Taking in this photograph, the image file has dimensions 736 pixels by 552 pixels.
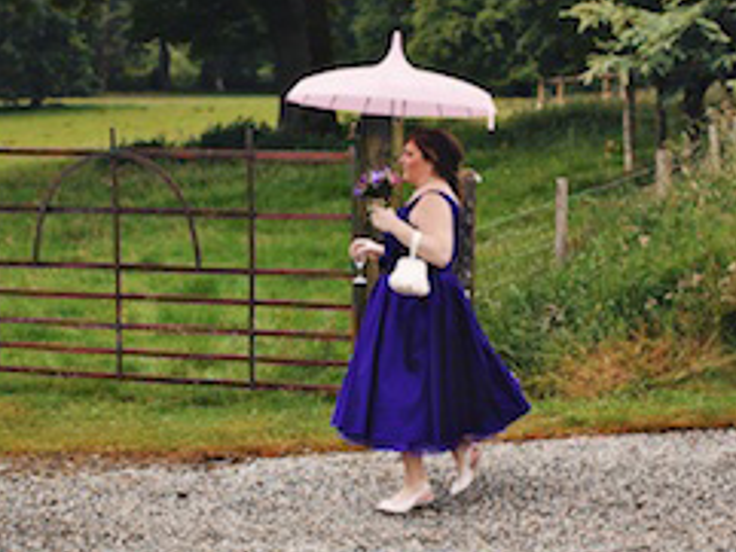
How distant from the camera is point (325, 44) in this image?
29.1 metres

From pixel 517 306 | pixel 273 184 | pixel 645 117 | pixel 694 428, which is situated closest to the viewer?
pixel 694 428

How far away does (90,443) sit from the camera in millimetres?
10891

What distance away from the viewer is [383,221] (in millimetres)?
7889

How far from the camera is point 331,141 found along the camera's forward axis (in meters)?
27.7

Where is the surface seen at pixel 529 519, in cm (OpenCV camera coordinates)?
(91, 136, 809)

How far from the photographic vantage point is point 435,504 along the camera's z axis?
28.0 ft

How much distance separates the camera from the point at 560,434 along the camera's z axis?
33.9ft

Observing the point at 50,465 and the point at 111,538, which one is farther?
the point at 50,465

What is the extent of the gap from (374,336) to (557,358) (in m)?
4.15

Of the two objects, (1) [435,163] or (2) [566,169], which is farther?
(2) [566,169]

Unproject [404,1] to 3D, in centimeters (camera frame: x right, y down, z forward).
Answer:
(179, -1336, 6884)

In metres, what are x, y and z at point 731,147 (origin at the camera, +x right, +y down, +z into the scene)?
(3.74, -1.32, 14.65)

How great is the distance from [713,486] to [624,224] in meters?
6.64

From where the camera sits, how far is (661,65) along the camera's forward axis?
20326mm

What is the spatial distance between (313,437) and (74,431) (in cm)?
202

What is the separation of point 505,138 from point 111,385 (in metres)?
17.4

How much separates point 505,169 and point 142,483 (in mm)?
16888

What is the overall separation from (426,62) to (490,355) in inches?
1896

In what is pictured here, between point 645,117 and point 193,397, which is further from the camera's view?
point 645,117

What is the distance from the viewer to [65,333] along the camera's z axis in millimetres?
15846

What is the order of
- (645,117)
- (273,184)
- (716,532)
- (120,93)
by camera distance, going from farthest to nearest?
(120,93) → (645,117) → (273,184) → (716,532)

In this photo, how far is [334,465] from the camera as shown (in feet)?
32.1
